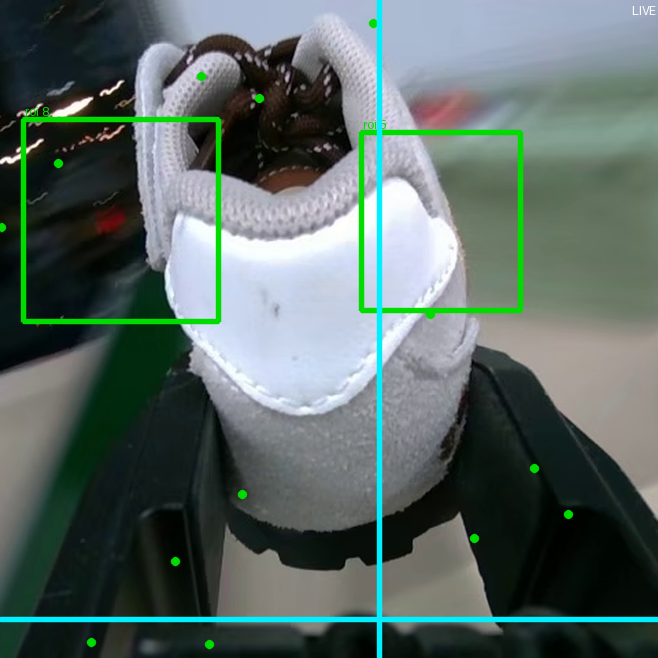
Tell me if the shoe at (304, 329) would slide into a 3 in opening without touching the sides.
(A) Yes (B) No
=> A
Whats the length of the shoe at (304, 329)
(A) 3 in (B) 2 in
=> A
